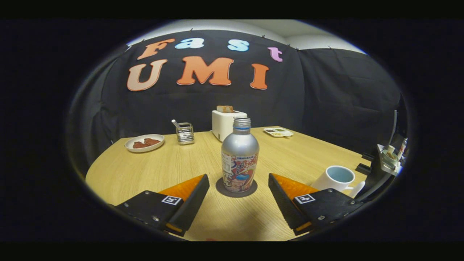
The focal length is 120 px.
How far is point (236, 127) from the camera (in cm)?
17.6
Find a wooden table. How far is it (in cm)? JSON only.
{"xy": [144, 174], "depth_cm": 22.5}
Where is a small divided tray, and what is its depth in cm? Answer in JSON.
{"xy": [278, 132], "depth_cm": 58.1}
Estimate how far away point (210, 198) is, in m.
0.187
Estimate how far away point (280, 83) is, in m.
0.690
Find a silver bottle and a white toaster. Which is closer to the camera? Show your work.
Silver bottle: at (240, 156), depth: about 17.3 cm
White toaster: at (225, 123), depth: about 43.7 cm
Compare the depths: 17.3 < 43.7
Closer to the camera: silver bottle
